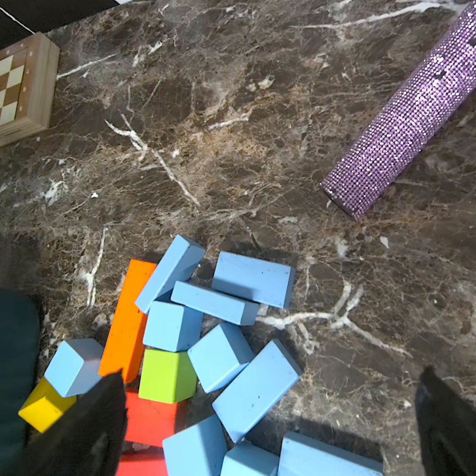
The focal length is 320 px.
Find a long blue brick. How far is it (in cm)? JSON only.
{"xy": [232, 309], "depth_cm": 22.5}
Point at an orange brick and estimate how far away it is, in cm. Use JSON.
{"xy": [125, 347], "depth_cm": 26.0}
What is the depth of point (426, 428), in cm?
8.6
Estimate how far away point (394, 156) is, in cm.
21.3
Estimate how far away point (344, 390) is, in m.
0.213
